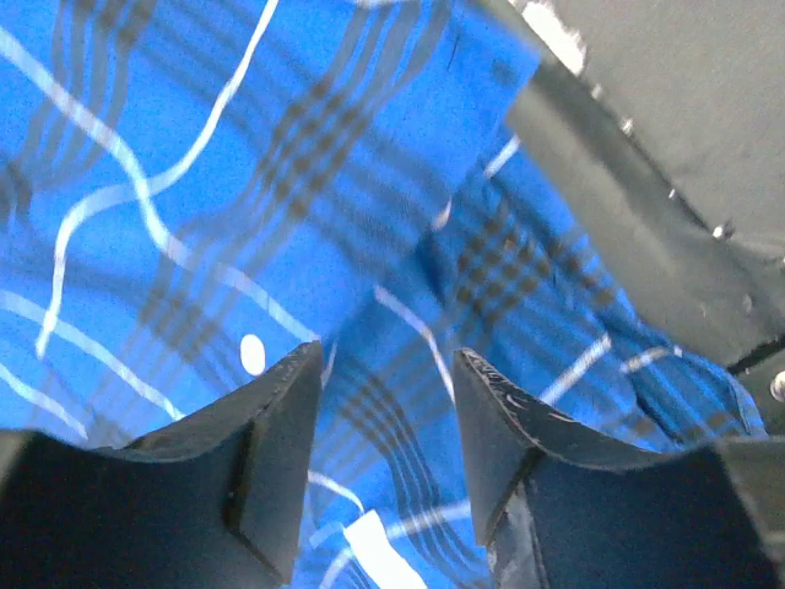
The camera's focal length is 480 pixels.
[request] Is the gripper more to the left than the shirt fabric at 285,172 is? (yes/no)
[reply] no
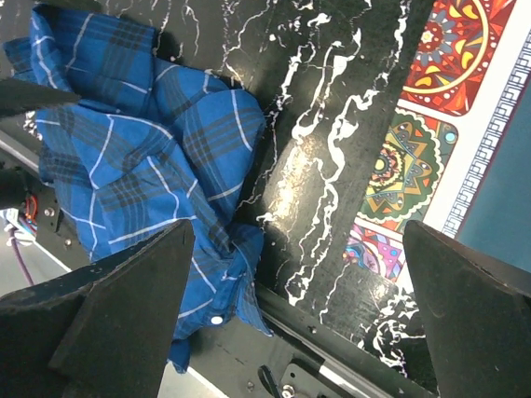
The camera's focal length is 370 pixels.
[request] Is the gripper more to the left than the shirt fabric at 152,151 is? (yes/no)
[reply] no
